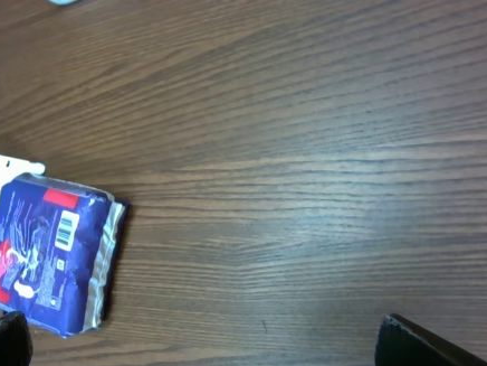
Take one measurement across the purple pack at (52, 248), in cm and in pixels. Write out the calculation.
Physical size: about 12.9 cm
Opposite edges: (35, 323), (68, 182)
Apparent size = sqrt((68 - 35)^2 + (323 - 182)^2) = 145 px
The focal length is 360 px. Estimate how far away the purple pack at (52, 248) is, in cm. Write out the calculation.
Distance from the camera = focal length * physical size / apparent size = 360 * 12.9 / 145 = 32.0 cm
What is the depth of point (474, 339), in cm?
24.9
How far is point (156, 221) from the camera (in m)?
0.350
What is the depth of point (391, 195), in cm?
27.7
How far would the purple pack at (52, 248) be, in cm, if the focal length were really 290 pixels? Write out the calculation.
Distance from the camera = focal length * physical size / apparent size = 290 * 12.9 / 145 = 25.8 cm
